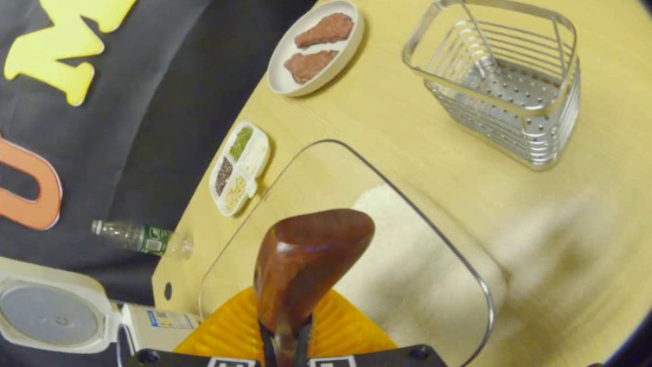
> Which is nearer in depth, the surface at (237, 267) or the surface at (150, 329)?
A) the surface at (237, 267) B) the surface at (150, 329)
B
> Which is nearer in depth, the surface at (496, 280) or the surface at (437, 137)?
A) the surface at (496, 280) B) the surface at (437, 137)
A
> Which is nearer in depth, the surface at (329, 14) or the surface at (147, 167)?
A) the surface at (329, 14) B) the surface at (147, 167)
A
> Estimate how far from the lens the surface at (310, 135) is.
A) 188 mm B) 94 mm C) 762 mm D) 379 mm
D
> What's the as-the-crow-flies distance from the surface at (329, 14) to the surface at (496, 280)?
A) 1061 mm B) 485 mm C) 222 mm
B
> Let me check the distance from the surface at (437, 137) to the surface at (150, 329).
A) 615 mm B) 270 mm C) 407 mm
C
